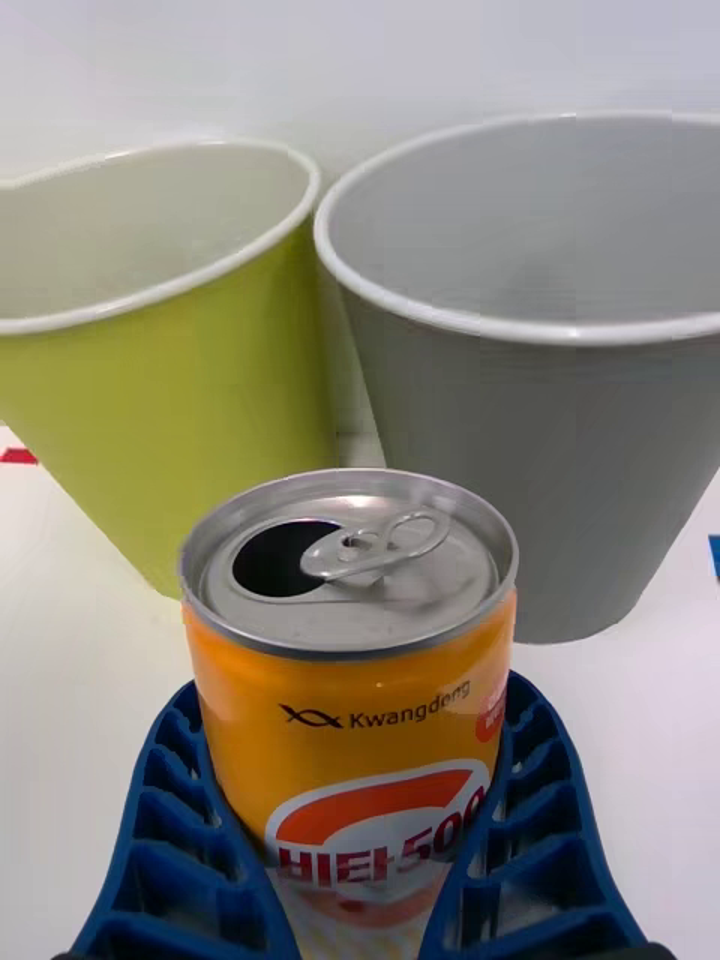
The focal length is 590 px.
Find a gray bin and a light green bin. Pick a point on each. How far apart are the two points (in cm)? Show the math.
Gray bin: at (555, 347), depth: about 17.8 cm
Light green bin: at (149, 332), depth: about 22.8 cm
Offset across the image: about 14.2 cm
Depth offset = 22.8 - 17.8 = 5.0 cm
Distance = sqrt(offset across the image^2 + depth offset^2) = sqrt(14.2^2 + 5.0^2) = 15.1 cm
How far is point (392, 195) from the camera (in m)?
0.306
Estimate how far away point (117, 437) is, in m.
0.270
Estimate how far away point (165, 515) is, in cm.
31.8
